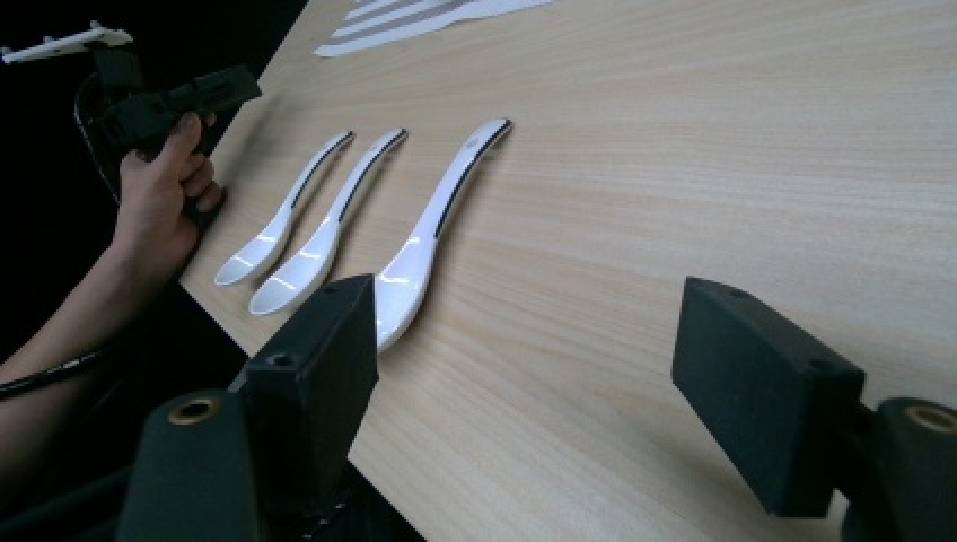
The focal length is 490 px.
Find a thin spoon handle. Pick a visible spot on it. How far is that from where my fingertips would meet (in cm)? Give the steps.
Where the fingertips would meet: at (516, 308), depth ≈ 11.2 cm
Thin spoon handle: at (441, 208), depth ≈ 21.5 cm
Forward = object depth - fingertip depth = 21.5 - 11.2 = 10.3 cm
Right of the fingertips ≈ -2.4 cm
Down from the fingertips ≈ -3.6 cm
Straight-line distance = sqrt(forward^2 + right^2 + down^2) = sqrt(10.3^2 + (-2.4)^2 + (-3.6)^2) = 11.2 cm
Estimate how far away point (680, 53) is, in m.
0.185
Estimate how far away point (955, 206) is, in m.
0.111
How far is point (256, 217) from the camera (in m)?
0.394
